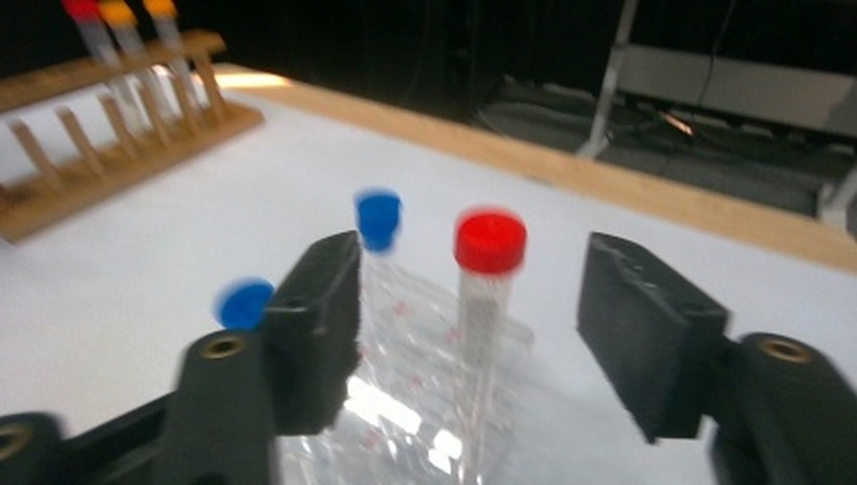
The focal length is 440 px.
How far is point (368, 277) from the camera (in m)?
0.191
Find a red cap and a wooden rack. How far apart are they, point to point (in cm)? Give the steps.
Red cap: pixel (492, 231), depth: about 12.5 cm
Wooden rack: pixel (73, 184), depth: about 35.3 cm
Offset across the image: about 30.8 cm
Depth offset = 35.3 - 12.5 = 22.8 cm
Straight-line distance = sqrt(offset across the image^2 + depth offset^2) = sqrt(30.8^2 + 22.8^2) = 38.3 cm
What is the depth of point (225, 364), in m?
0.062
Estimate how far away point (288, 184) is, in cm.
38.0
